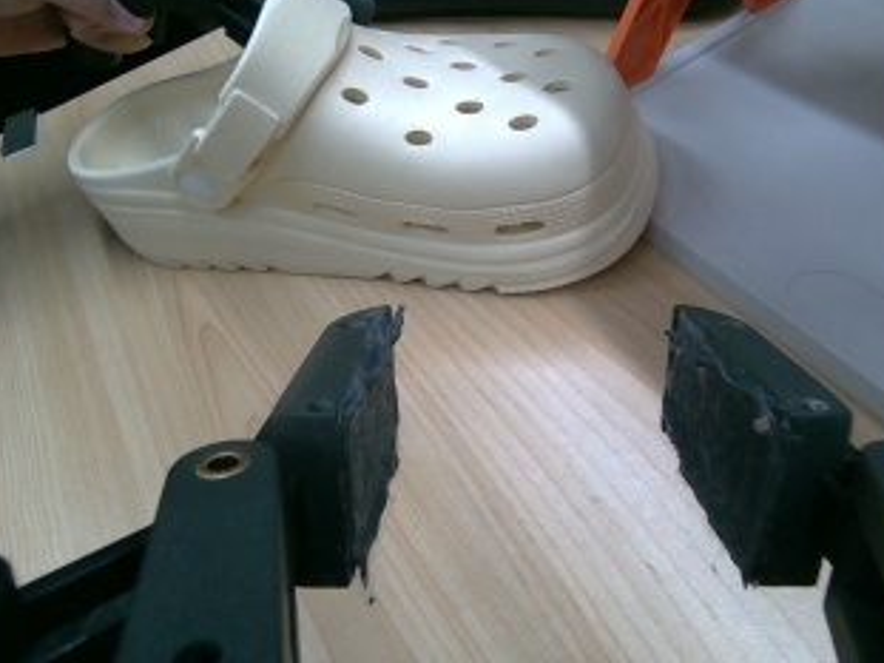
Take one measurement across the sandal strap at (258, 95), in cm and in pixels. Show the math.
Physical size ≈ 2.4 cm
Edge pixels: (230, 80), (295, 116)
Apparent size = √((295 − 230)² + (116 − 80)²) = 74 px
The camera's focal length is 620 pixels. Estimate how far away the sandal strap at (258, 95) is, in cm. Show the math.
Distance = focal length × physical size / apparent size = 620 × 2.4 / 74 = 20.1 cm
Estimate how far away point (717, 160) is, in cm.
26.1
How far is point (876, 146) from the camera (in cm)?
24.9
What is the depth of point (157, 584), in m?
0.051
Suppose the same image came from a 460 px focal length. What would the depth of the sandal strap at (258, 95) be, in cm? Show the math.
Distance = focal length × physical size / apparent size = 460 × 2.4 / 74 = 14.9 cm
